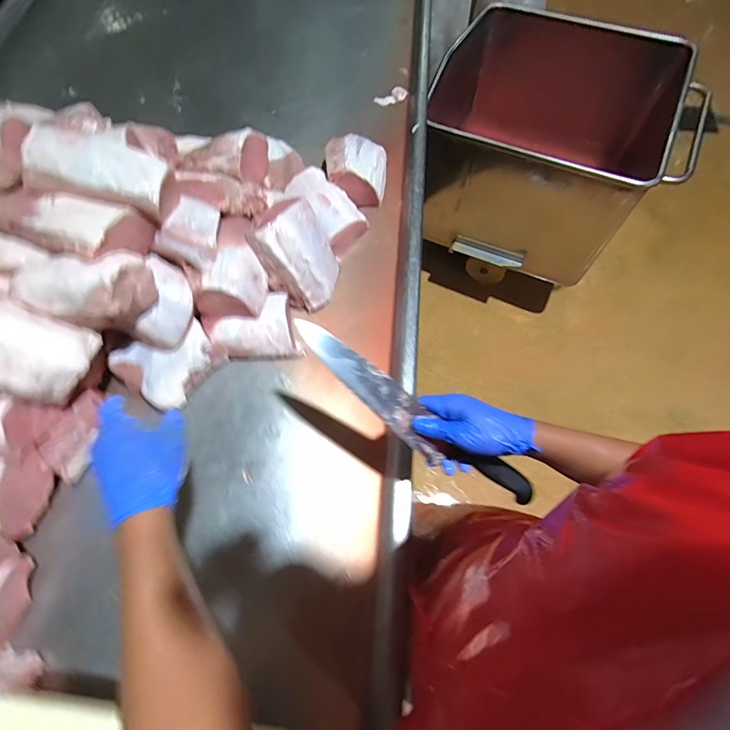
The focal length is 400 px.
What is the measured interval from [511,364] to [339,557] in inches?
50.51

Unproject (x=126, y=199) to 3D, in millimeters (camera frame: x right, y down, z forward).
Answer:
(-335, -232, 567)

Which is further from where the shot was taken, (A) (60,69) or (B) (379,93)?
(A) (60,69)

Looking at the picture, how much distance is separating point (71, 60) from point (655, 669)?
181.1 centimetres

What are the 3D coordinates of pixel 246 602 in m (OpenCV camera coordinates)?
(-0.167, 0.335, 0.570)

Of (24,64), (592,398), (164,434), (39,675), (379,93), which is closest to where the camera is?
(164,434)

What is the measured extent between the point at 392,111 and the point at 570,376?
4.028 ft

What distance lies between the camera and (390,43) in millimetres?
1063

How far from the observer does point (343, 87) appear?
100.6 centimetres

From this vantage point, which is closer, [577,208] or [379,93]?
[379,93]

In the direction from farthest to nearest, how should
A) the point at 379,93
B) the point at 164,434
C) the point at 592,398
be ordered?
the point at 592,398 → the point at 379,93 → the point at 164,434

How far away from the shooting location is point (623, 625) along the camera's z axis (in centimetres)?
18.2

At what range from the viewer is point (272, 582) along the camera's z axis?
1.918ft

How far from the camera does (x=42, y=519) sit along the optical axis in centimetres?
60.8

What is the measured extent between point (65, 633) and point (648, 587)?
0.76 meters

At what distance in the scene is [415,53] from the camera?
103.7 centimetres

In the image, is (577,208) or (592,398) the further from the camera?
(592,398)

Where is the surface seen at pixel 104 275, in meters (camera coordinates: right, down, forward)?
(-0.349, -0.120, 0.541)

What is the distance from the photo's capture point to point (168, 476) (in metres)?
0.36

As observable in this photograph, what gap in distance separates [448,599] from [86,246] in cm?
62.2

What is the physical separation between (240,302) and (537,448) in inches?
19.09

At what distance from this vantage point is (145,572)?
0.31m

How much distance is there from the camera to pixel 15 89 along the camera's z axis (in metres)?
1.13
